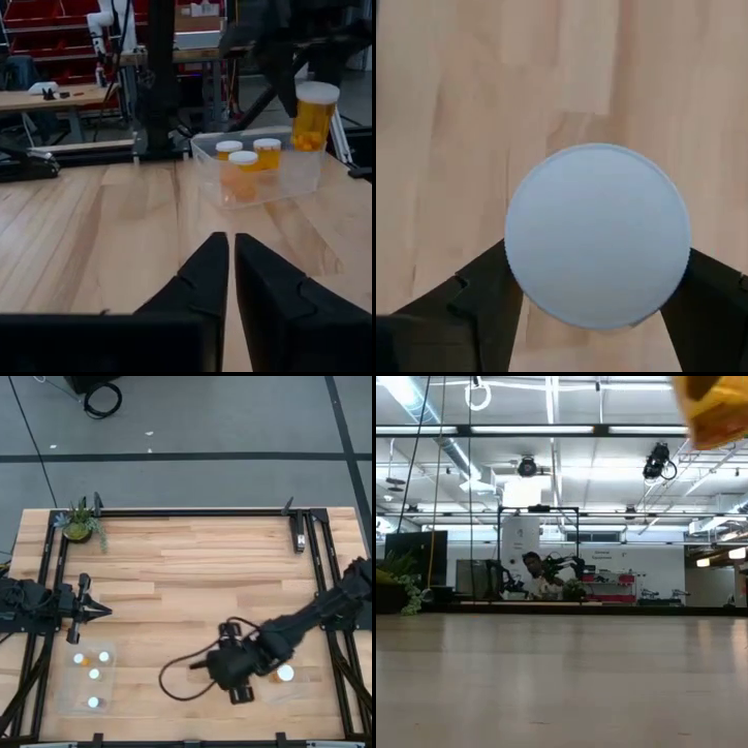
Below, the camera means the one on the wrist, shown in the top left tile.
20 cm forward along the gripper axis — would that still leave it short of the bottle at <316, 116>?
Yep
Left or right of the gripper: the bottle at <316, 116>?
right
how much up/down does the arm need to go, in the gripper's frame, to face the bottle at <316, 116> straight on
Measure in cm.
0.6 up
